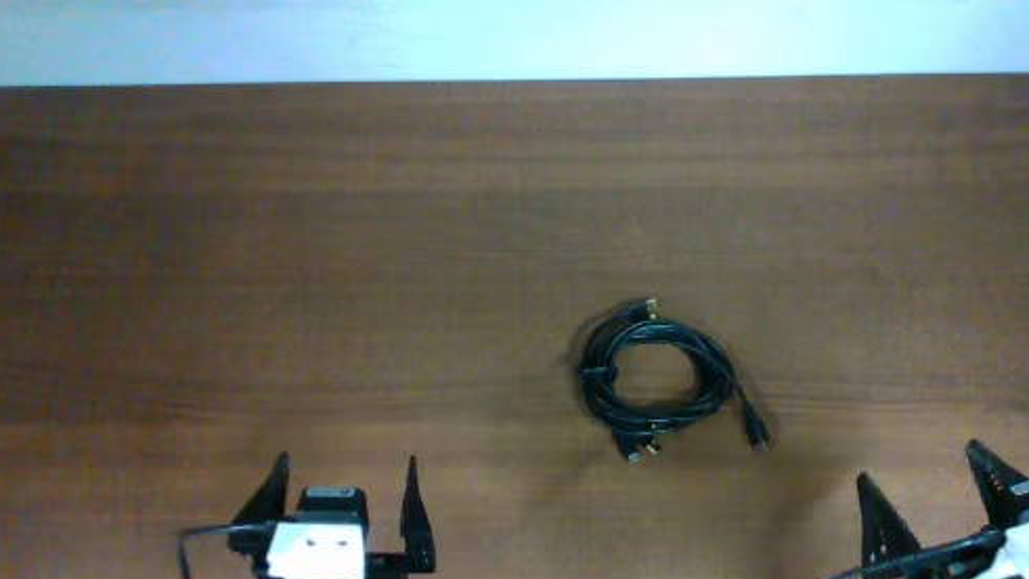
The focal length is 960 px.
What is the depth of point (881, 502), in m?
0.689
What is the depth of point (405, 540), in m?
0.694
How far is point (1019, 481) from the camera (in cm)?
70.2
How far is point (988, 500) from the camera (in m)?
0.740
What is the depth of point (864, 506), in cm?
71.3
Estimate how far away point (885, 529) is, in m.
0.676
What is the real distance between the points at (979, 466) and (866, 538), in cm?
11.1
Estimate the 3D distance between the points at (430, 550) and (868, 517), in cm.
32.4
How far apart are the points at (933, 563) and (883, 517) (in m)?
0.047
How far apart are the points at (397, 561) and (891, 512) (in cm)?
35.3
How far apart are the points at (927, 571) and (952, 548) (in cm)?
2.3
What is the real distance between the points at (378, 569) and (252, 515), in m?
0.101
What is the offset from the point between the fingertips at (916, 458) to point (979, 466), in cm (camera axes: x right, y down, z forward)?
5.1, 0.7, 0.9
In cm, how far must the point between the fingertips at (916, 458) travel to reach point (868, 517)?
6.2
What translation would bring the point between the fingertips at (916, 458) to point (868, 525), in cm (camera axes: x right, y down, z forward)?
-4.2, 4.8, -2.0
